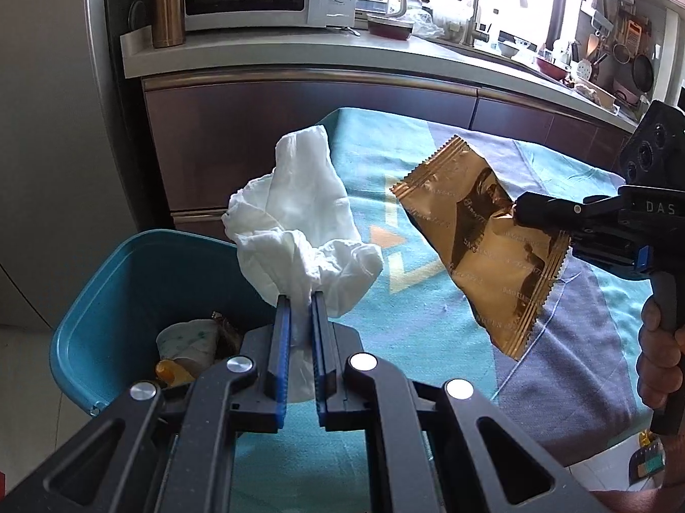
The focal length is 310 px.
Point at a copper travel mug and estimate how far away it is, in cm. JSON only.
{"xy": [170, 20], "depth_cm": 47.1}
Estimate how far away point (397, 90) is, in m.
0.578
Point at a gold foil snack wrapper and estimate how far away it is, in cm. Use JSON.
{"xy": [506, 265], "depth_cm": 13.8}
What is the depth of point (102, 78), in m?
0.402
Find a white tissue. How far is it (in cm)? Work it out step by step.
Pixel: (300, 249)
Opposite edges: (251, 284), (363, 242)
Size in the image = √((363 − 251)² + (284 − 242)²) = 120 px
Real size ≈ 5.2 cm
Depth = focal length × real size / size in the image = 310 × 5.2 / 120 = 13.4 cm
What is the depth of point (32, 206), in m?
0.495
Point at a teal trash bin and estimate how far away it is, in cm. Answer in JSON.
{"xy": [161, 279], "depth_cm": 33.3}
